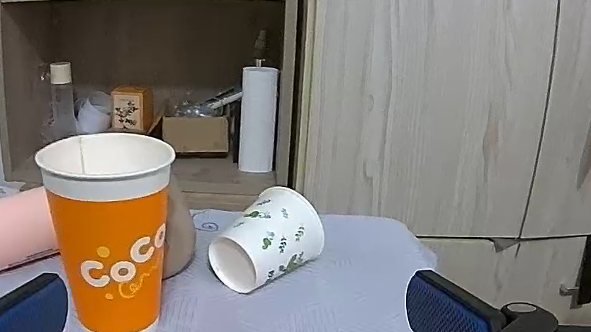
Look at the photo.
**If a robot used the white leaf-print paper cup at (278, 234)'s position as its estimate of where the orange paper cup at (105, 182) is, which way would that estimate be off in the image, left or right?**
Right.

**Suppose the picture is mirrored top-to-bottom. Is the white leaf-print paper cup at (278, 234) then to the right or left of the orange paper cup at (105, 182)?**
Right.

